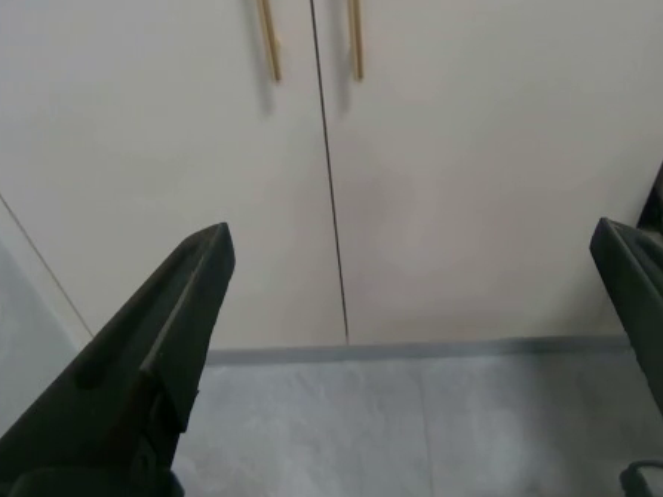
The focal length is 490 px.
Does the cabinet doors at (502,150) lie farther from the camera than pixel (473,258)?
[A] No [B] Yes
A

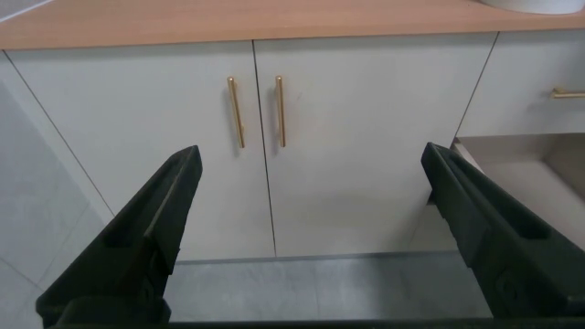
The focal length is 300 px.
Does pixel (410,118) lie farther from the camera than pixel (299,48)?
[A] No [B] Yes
B

